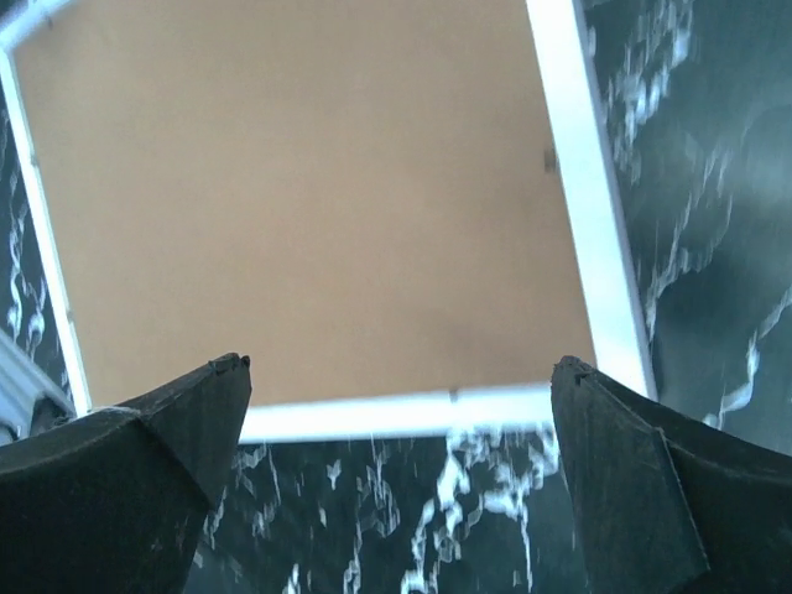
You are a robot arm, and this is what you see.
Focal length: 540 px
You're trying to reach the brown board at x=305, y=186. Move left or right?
left
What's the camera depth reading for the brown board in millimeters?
308 millimetres
